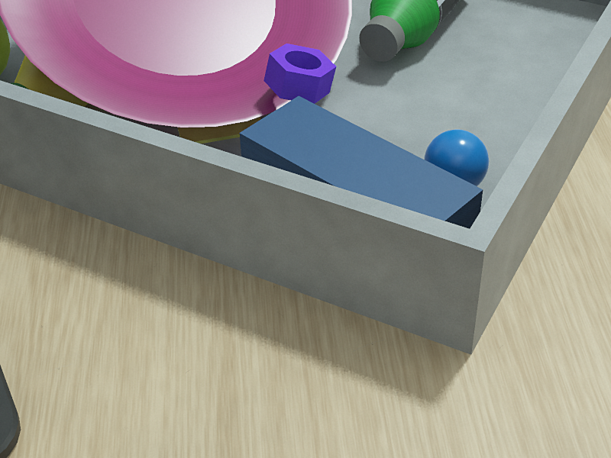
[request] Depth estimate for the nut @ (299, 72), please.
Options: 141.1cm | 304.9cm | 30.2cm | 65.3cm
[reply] 65.3cm
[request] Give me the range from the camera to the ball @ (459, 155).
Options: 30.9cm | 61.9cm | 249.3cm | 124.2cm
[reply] 61.9cm
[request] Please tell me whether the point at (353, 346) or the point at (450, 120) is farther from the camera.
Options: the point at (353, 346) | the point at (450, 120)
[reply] the point at (450, 120)
